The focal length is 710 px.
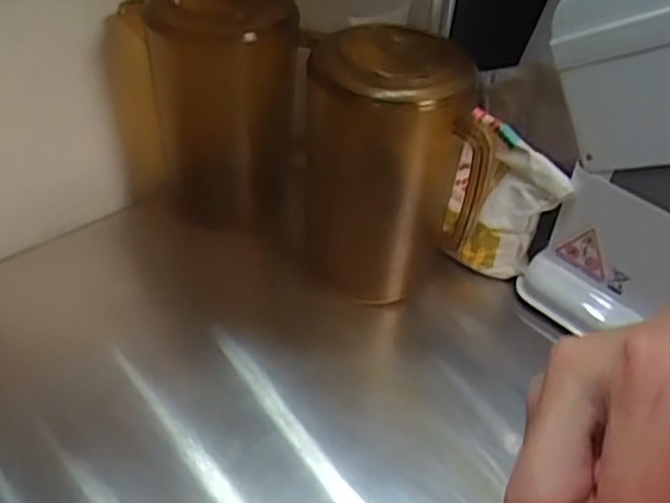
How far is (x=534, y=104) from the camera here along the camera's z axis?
3.316 feet

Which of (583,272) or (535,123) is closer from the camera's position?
(583,272)

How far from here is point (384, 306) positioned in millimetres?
890

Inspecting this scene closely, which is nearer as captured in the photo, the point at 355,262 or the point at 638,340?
the point at 638,340

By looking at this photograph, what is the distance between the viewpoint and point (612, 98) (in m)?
0.717

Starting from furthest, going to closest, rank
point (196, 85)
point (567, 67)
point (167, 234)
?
point (167, 234) → point (196, 85) → point (567, 67)

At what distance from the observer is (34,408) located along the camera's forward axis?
112.8cm

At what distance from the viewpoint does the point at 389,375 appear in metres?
0.883

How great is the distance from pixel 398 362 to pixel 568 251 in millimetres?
249

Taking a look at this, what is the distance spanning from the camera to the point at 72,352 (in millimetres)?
1094

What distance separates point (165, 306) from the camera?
107.2 centimetres

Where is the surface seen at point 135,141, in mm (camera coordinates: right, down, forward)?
(-300, -166, 1062)

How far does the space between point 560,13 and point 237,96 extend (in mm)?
406

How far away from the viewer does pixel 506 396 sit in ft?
2.978

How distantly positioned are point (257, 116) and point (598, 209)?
439mm

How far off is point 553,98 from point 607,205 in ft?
0.794

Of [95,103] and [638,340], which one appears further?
[95,103]

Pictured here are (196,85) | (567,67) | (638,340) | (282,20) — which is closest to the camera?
(638,340)

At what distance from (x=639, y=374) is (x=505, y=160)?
68.7cm

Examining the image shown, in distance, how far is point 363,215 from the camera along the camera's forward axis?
0.822 metres

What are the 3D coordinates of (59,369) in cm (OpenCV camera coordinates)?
(-43.2, 18.5, 110.8)

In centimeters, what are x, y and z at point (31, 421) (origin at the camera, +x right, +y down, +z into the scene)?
(-48.9, 27.4, 114.0)

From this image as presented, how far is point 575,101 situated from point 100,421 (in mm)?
933
